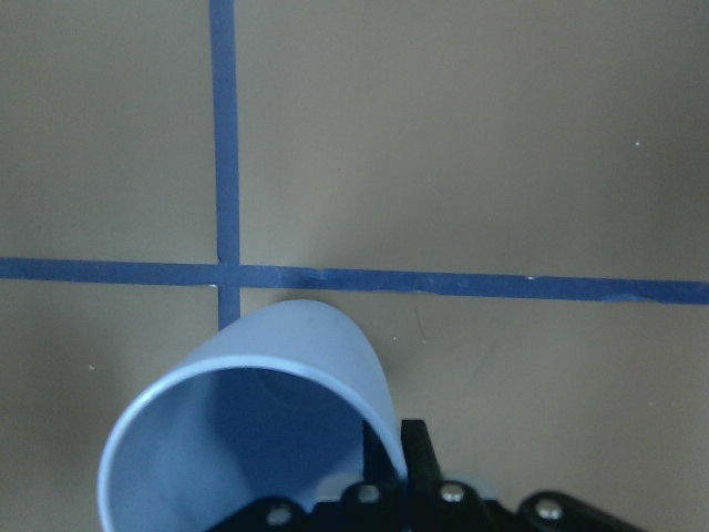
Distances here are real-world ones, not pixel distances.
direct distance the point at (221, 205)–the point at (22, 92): 0.096 m
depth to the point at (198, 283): 0.224 m
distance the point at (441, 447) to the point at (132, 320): 0.150 m
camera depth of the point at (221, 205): 0.217 m
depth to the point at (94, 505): 0.249 m
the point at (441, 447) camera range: 0.229 m
